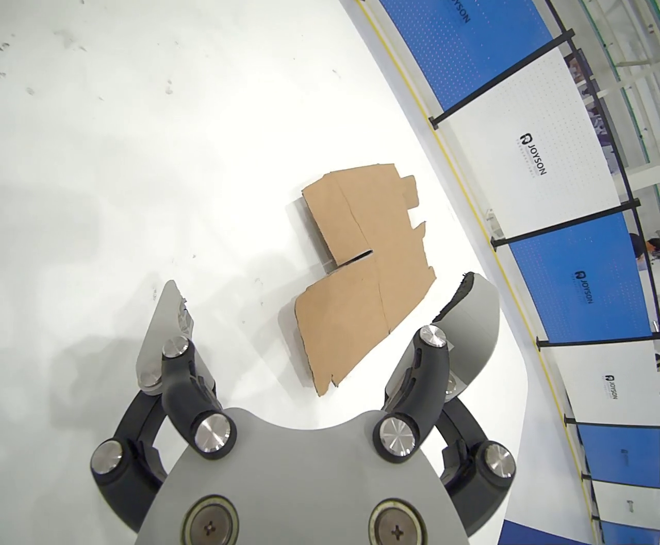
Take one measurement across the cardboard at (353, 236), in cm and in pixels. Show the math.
True size: about 16.2 cm
Edge pixels: (340, 171), (375, 345)
Size in pixels = sqrt((375 - 340)^2 + (345 - 171)^2) = 177 px
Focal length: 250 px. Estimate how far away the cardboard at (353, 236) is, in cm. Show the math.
Distance from the camera = focal length * true size / size in pixels = 250 * 16.2 / 177 = 22.9 cm
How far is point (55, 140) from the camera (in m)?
0.13
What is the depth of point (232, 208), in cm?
18.0
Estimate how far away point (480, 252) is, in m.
2.40
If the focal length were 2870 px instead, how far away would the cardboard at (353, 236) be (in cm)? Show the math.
Distance from the camera = focal length * true size / size in pixels = 2870 * 16.2 / 177 = 262.7 cm
